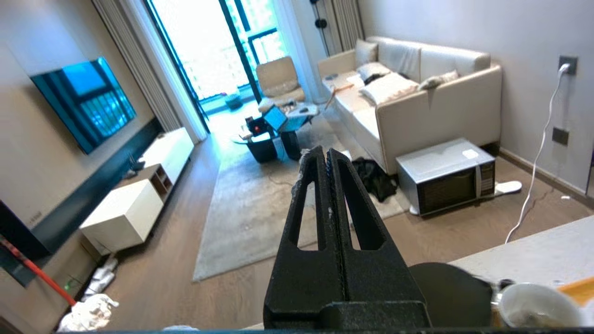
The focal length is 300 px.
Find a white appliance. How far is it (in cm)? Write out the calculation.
Position in the image: (446, 172)
Opposite edges: (401, 188), (494, 162)
Apparent size = sqrt((494 - 401)^2 + (188 - 162)^2) = 97 px
Physical size ≈ 55.4 cm
Depth = focal length * physical size / apparent size = 300 * 55.4 / 97 = 171.3 cm
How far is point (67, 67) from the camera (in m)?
2.736
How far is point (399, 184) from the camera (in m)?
2.154
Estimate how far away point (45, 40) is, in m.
2.638
